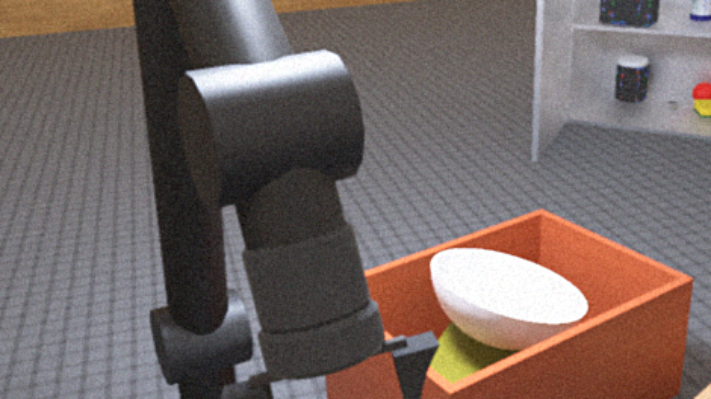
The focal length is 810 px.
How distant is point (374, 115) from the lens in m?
2.19

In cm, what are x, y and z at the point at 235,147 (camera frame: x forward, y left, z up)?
(46.0, 6.8, 3.0)

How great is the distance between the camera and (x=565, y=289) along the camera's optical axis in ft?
3.39

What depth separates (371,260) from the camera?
1.44 meters

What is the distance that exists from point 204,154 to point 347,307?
0.412 ft

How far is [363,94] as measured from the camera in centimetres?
238.1

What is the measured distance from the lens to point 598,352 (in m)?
0.93

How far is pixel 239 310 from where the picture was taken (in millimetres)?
896

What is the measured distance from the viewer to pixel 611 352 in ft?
3.11

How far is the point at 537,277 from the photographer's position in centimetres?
106.6

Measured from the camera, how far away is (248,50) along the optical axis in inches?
19.66

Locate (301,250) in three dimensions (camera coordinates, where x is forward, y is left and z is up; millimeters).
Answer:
(483, 32, -30)

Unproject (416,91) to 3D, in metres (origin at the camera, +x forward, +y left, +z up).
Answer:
(2.386, -0.181, 0.320)
